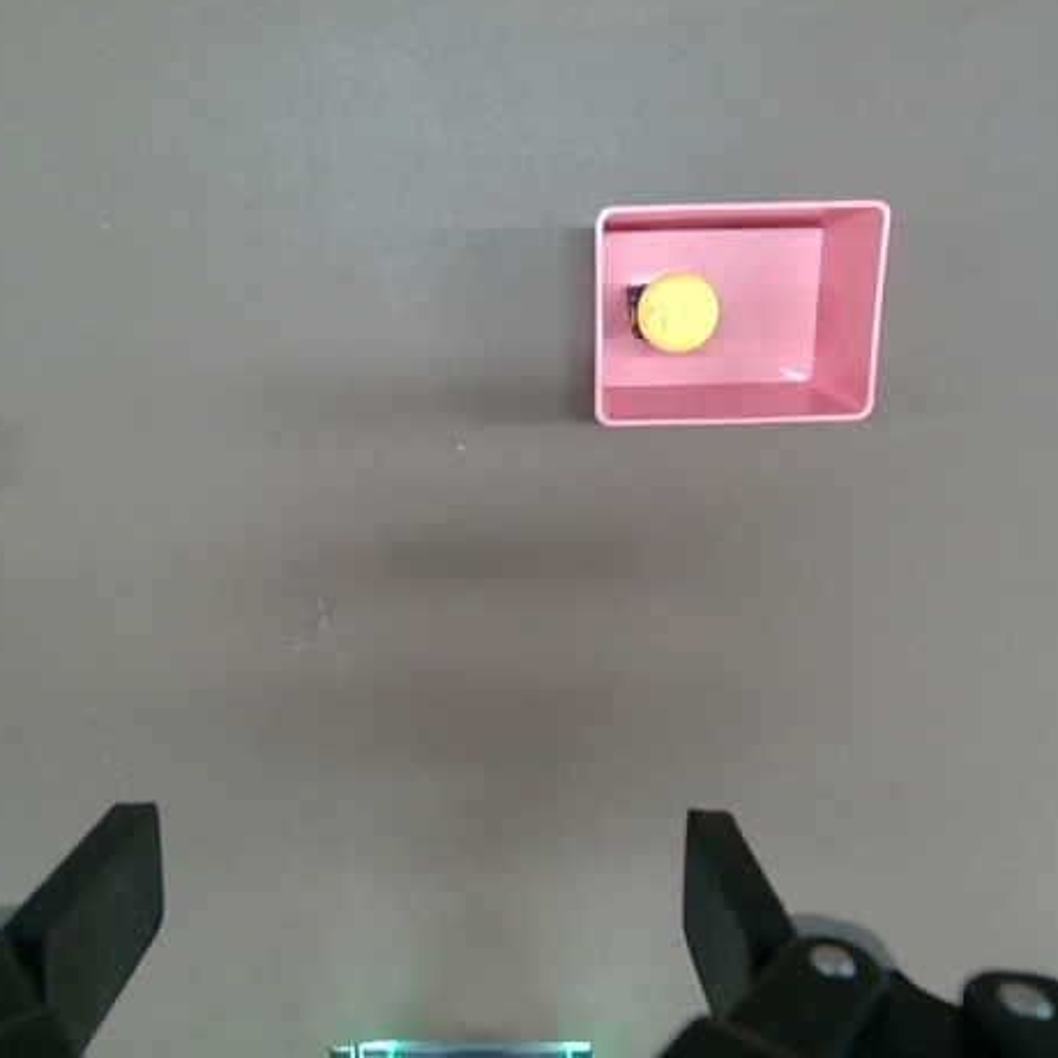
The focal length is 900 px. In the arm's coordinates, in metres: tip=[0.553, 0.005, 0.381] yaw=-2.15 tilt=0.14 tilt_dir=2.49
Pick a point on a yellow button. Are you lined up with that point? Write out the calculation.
Yellow button: pixel (676, 314)
Where the gripper would land: (470, 442)
Error right in the image ≈ 0.103 m
Error up in the image ≈ 0.078 m
Image right, in the arm's axes = (cos(yaw), sin(yaw)) = (cos(-2.15), sin(-2.15)) = (-0.547, -0.837)
Image up, in the arm's axes = (-sin(yaw), cos(yaw)) = (0.837, -0.547)
Move = error right · image right + error up · image up = 0.103 · (-0.547, -0.837) + 0.078 · (0.837, -0.547) = (0.009, -0.129) m
Target = tip + move = (0.553, 0.005) + (0.009, -0.129) = (0.562, -0.124) m
Length of the move = √(0.009² + (-0.129)²) = 0.129 m
Lined up (within 0.02 m)? 0.129 ≥ 0.02, so no
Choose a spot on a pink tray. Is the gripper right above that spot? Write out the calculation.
Pink tray: pixel (794, 268)
Where the gripper would land: (470, 442)
Error right in the image ≈ 0.185 m
Error up in the image ≈ 0.098 m
Image right, in the arm's axes = (cos(yaw), sin(yaw)) = (cos(-2.15), sin(-2.15)) = (-0.547, -0.837)
Image up, in the arm's axes = (-sin(yaw), cos(yaw)) = (0.837, -0.547)
Move = error right · image right + error up · image up = 0.185 · (-0.547, -0.837) + 0.098 · (0.837, -0.547) = (-0.019, -0.208) m
Target = tip + move = (0.553, 0.005) + (-0.019, -0.208) = (0.534, -0.203) m
Length of the move = √((-0.019)² + (-0.208)²) = 0.209 m
Lined up (within 0.02 m)? 0.209 ≥ 0.02, so no
